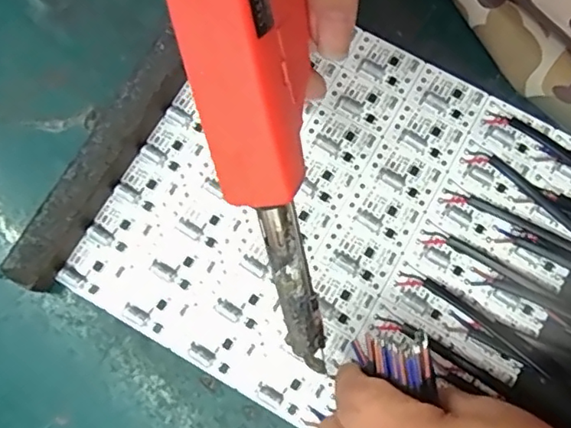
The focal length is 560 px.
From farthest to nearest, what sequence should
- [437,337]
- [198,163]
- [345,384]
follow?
[198,163], [437,337], [345,384]

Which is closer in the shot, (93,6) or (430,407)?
(430,407)

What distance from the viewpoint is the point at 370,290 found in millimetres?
291

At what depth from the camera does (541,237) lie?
0.288 metres

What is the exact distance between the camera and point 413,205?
29.8 centimetres

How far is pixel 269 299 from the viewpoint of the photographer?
0.968 ft

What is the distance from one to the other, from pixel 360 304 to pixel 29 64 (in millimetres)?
233

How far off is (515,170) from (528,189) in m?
0.012

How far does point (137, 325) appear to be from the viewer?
296 mm

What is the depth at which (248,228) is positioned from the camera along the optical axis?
0.995 ft

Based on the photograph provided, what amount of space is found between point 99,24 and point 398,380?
26.1 centimetres

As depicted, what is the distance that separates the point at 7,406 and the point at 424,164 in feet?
0.820

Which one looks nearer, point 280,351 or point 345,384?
point 345,384

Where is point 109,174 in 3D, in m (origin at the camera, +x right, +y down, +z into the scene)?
(-0.092, -0.021, 0.305)

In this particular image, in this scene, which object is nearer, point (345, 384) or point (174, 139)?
point (345, 384)

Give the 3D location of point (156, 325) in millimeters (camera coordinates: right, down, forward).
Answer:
(-66, 58, 298)

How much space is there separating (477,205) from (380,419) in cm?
13.6

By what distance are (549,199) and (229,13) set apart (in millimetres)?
204

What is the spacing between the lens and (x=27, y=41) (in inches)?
13.37

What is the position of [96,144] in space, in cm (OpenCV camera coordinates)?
(-9.8, -3.6, 30.4)

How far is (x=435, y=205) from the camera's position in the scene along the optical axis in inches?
11.65

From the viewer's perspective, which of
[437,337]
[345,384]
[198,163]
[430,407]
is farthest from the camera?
[198,163]

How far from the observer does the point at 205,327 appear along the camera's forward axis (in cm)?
29.5
